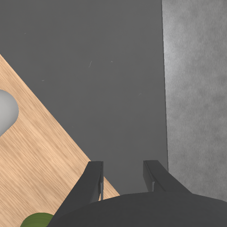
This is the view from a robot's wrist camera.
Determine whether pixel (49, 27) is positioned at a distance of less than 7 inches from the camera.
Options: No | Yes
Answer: No
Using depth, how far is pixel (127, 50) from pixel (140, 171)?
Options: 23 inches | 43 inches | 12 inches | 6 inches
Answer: 6 inches
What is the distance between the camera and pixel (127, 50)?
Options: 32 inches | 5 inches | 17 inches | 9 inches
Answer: 9 inches
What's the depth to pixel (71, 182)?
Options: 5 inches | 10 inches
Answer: 10 inches
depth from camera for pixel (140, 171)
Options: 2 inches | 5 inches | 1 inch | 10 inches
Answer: 10 inches
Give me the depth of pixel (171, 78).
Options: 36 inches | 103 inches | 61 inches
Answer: 36 inches
